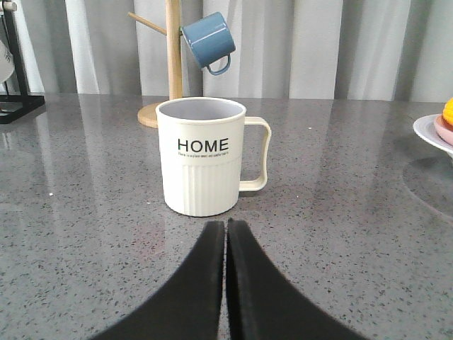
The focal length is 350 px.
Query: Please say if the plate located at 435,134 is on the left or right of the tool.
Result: right
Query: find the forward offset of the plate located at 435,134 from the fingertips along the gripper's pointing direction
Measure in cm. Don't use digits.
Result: thirty-four centimetres
